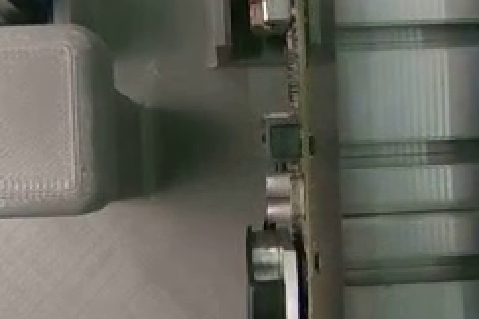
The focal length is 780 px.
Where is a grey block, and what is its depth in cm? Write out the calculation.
Location: (12, 123)
Opposite edges: (10, 28), (18, 215)
Apparent size = √((18 - 10)² + (215 - 28)²) = 187 px
Physical size ≈ 2.8 cm
Depth = focal length · physical size / apparent size = 780 · 2.8 / 187 = 11.7 cm
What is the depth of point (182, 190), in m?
0.257
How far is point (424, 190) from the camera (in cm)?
26.6
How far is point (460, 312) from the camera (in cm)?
26.7
